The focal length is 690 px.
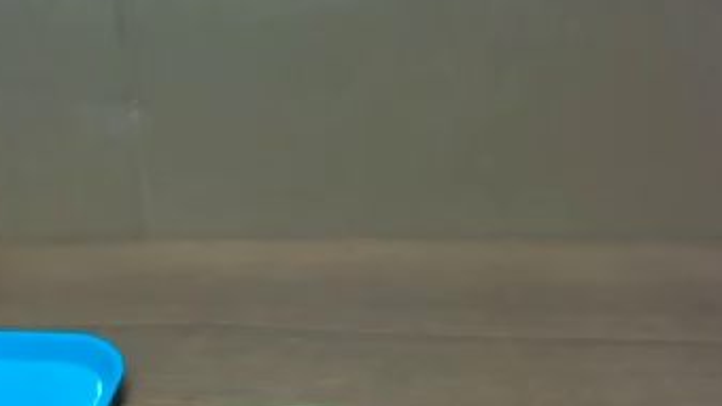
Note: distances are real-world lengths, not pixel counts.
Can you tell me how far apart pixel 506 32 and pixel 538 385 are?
28.6cm

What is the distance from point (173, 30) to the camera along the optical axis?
0.56 meters

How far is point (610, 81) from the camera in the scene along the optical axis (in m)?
0.60

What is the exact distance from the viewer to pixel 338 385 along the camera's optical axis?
0.42 m

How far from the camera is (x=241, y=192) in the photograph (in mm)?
609

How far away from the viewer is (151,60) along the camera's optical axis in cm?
56.5

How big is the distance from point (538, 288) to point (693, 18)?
0.786ft

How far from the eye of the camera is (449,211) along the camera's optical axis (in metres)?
0.63

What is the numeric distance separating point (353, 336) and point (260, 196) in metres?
0.19

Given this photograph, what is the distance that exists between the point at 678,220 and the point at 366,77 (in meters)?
0.30

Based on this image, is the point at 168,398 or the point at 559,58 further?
the point at 559,58

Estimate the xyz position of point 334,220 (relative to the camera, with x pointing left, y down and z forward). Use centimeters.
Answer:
(2.6, 1.6, 62.4)

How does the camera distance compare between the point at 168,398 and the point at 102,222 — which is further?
the point at 102,222

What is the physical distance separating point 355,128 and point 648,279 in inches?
10.12

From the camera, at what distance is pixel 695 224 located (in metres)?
0.65

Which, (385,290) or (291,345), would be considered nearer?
(291,345)

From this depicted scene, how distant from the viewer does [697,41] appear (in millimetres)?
591

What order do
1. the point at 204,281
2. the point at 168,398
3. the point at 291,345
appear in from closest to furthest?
the point at 168,398
the point at 291,345
the point at 204,281

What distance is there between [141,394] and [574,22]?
1.410 ft

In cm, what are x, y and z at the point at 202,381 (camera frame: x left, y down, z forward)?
(9.8, 11.1, 41.3)

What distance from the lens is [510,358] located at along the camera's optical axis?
454 mm

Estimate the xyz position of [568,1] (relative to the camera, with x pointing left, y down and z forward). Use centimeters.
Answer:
(-15.5, -15.3, 57.3)

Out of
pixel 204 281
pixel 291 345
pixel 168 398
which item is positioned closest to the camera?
pixel 168 398
